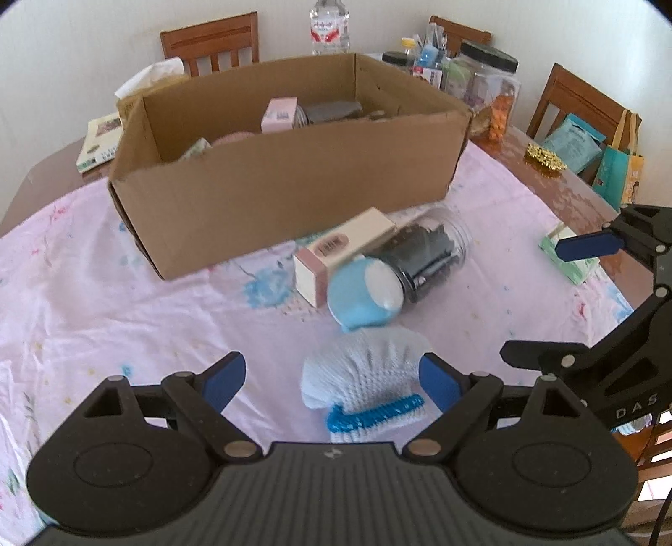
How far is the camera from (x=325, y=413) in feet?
0.602

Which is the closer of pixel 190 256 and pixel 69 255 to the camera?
pixel 190 256

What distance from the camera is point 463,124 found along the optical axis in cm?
23.2

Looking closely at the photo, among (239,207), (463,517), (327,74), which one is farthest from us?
(327,74)

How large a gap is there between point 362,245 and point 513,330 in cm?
14.0

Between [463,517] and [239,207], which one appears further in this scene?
[239,207]

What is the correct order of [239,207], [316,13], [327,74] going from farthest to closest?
[316,13] → [327,74] → [239,207]

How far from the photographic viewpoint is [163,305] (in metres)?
0.226

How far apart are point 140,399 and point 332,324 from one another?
15.6 centimetres

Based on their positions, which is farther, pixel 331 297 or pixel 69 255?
pixel 69 255

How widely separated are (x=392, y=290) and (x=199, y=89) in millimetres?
326

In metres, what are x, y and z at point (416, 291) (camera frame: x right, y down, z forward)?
(0.053, 0.005, 0.196)

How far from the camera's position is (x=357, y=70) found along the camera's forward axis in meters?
0.354

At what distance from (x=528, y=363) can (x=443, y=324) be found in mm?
92

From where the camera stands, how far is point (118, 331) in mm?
210

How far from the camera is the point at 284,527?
0.122ft

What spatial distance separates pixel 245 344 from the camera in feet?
0.692

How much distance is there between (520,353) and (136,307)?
0.275 metres

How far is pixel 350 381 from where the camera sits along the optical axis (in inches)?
6.36

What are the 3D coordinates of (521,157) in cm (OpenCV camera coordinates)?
(29.5, -19.6, 39.8)

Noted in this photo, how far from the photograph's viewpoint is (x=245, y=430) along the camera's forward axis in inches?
6.87

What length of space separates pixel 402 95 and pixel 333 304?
0.875 feet

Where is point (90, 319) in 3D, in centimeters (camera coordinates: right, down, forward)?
(-21.2, 3.2, 21.2)
